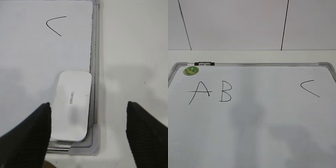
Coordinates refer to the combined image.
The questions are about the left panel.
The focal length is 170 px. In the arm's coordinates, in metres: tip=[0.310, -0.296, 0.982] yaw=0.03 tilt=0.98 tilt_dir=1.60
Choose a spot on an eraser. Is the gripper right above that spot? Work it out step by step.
Eraser: pixel (72, 105)
Going straight down, the gripper lands at: (87, 153)
Gap right in the image ≈ -0.024 m
Gap up in the image ≈ 0.071 m
Image right, in the arm's axes = (cos(yaw), sin(yaw)) = (cos(0.03), sin(0.03)) = (1.000, 0.030)
Image up, in the arm's axes = (-sin(yaw), cos(yaw)) = (-0.030, 1.000)
Move = gap right × image right + gap up × image up = -0.024 × (1.000, 0.030) + 0.071 × (-0.030, 1.000) = (-0.026, 0.070) m
Goal = tip + move = (0.310, -0.296) + (-0.026, 0.070) = (0.284, -0.226) m
Length of the move = √((-0.026)² + 0.070²) = 0.075 m
Lined up (within 0.02 m)? 0.075 ≥ 0.02, so no
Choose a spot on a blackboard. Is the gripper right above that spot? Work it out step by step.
Blackboard: pixel (19, 70)
Going straight down, the gripper lands at: (87, 153)
Gap right in the image ≈ -0.145 m
Gap up in the image ≈ 0.172 m
Image right, in the arm's axes = (cos(yaw), sin(yaw)) = (cos(0.03), sin(0.03)) = (1.000, 0.030)
Image up, in the arm's axes = (-sin(yaw), cos(yaw)) = (-0.030, 1.000)
Move = gap right × image right + gap up × image up = -0.145 × (1.000, 0.030) + 0.172 × (-0.030, 1.000) = (-0.150, 0.168) m
Goal = tip + move = (0.310, -0.296) + (-0.150, 0.168) = (0.160, -0.128) m
Length of the move = √((-0.150)² + 0.168²) = 0.225 m
Lined up (within 0.02 m)? 0.225 ≥ 0.02, so no
